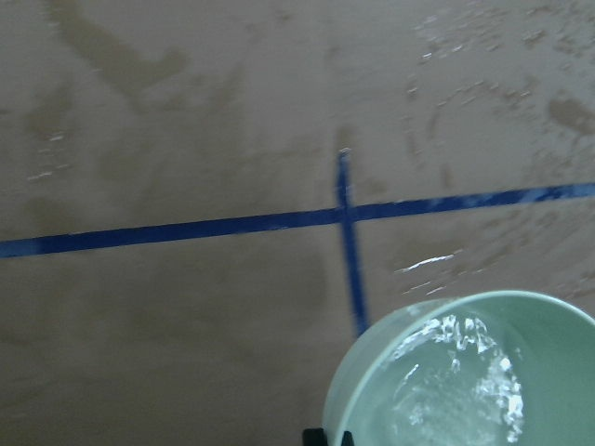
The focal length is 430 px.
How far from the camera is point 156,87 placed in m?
0.263

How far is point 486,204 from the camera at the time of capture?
0.992ft

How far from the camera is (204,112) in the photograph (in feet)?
0.880

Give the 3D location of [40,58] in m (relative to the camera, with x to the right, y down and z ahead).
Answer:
(-0.150, -0.098, 0.252)

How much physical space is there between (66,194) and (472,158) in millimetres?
263

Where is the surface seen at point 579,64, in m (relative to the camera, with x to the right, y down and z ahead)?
(0.208, -0.119, 0.318)

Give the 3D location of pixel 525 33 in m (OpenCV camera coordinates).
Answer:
(0.164, -0.138, 0.310)

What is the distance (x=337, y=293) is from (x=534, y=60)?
0.720 feet

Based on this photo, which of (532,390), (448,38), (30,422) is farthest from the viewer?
(448,38)

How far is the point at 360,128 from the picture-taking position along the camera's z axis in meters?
0.286

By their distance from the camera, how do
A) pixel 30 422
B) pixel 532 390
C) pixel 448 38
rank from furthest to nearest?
pixel 448 38 > pixel 30 422 > pixel 532 390

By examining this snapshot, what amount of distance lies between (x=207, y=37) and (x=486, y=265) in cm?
24.0

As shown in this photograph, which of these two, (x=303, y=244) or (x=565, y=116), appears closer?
(x=303, y=244)

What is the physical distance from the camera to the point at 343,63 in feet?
0.934

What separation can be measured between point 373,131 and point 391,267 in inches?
3.60

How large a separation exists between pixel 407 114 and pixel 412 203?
0.198 ft

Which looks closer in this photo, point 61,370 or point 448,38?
point 61,370

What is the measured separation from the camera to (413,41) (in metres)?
0.294

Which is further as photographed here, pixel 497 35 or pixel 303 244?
pixel 497 35

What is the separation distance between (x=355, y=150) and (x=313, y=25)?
0.085 metres

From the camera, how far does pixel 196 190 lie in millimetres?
267

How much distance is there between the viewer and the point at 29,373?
24.9 centimetres

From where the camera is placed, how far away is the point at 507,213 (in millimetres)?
305
